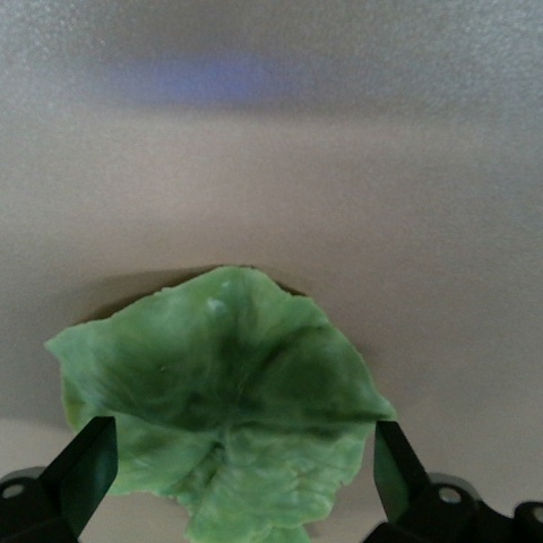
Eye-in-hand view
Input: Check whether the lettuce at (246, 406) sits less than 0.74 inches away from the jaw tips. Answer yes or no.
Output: no
